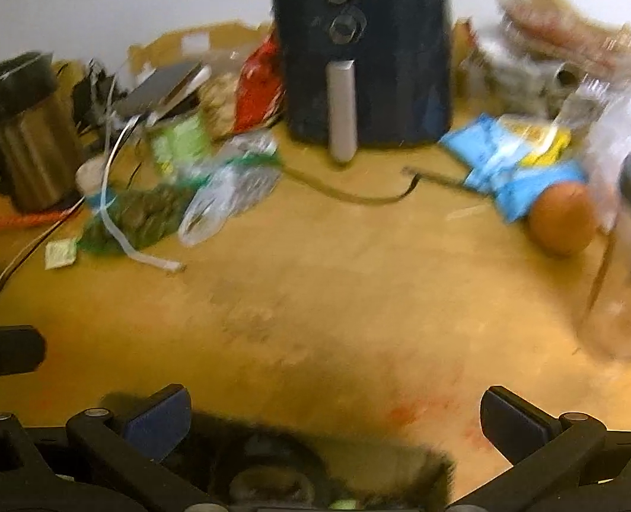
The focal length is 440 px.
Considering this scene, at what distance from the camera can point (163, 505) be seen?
2.21 inches

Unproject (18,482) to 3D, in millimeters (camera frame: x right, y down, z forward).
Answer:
(-51, 36, 55)

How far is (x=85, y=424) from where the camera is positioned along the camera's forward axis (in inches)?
3.22

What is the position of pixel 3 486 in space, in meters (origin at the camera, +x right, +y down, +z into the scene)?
(-0.053, 0.036, 0.052)

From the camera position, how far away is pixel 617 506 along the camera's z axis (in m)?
0.05

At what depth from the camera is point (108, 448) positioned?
72 mm

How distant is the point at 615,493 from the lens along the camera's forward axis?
50 mm

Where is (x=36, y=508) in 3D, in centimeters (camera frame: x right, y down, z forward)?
(-4.3, 3.6, 4.9)

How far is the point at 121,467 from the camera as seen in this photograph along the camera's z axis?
66 millimetres

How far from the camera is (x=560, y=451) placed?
0.228 ft

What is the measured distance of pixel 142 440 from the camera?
0.311 ft

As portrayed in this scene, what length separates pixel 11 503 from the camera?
0.05 meters
